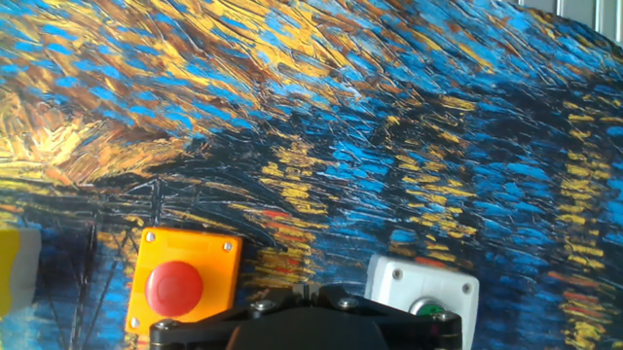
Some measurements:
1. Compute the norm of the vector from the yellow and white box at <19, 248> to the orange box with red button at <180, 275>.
Somewhere around 15.2 cm.
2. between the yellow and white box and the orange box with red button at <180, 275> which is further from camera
The yellow and white box is more distant.
